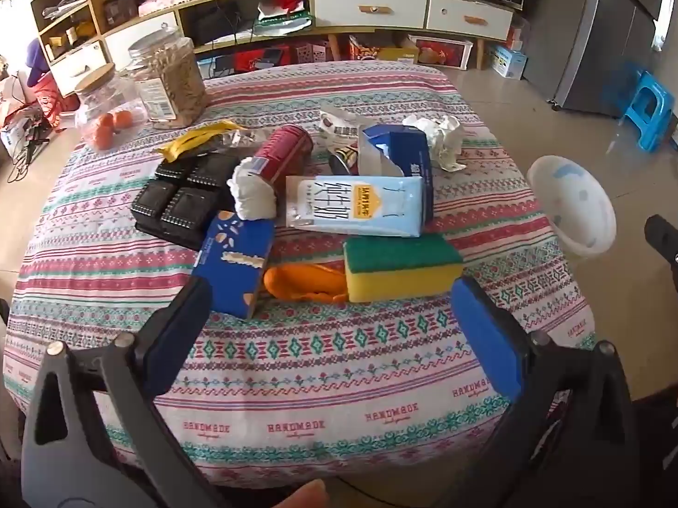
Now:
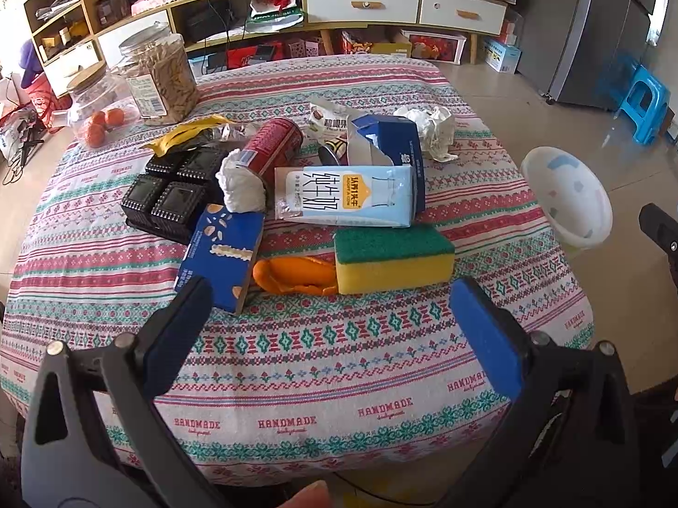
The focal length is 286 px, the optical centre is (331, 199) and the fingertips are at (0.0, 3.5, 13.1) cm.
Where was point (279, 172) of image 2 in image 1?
[290, 181]
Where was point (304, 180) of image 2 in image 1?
[315, 189]
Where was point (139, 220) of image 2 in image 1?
[148, 225]
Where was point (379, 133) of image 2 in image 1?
[390, 143]
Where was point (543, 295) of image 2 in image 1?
[546, 303]
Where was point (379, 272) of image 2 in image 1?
[389, 281]
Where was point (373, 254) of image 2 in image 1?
[383, 263]
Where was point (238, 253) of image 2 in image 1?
[250, 260]
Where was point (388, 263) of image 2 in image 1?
[397, 272]
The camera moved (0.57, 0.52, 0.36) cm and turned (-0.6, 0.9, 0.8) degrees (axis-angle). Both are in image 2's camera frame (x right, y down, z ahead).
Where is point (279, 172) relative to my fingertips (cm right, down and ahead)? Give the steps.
Same point in image 1: (290, 181)
Lens distortion: small
With the camera's turn undone = (290, 181) rotated by (0.6, -0.9, -0.8) degrees = (285, 179)
Parallax in y = 179 - 172 = 7 px, too small to triangulate
Depth by eye: about 24.5 cm
Right of the camera = (x - centre x) * depth / focal length = (279 - 331) * 24.5 / 286 = -4.5 cm
Down from the camera = (y - centre y) * depth / focal length = (172 - 199) * 24.5 / 286 = -2.3 cm
Offset = (right, down, depth) - fingertips = (-4.5, -2.3, 24.5) - (0.0, 3.5, 13.1) = (-4.5, -5.8, 11.4) cm
Is that point where the fingertips would close? no
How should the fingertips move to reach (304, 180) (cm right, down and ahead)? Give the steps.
Same point in image 1: (315, 189)
Lens distortion: small
With the camera's turn undone = (315, 189) rotated by (0.6, -0.9, -0.8) degrees = (310, 186)
Parallax in x = 310 - 304 = 6 px, too small to triangulate
Depth by eye: about 23.7 cm
Right of the camera = (x - centre x) * depth / focal length = (304 - 331) * 23.7 / 286 = -2.2 cm
Down from the camera = (y - centre y) * depth / focal length = (180 - 199) * 23.7 / 286 = -1.6 cm
Offset = (right, down, depth) - fingertips = (-2.2, -1.6, 23.7) - (0.0, 3.5, 13.1) = (-2.2, -5.1, 10.6) cm
Is that point where the fingertips would close? no
